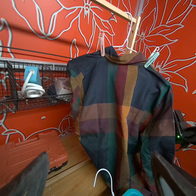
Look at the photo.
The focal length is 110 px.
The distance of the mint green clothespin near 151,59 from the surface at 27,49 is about 46 cm.
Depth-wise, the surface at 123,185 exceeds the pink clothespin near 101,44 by 5 cm.
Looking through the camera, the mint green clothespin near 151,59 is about 36 cm away.
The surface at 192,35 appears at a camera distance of 56 cm.
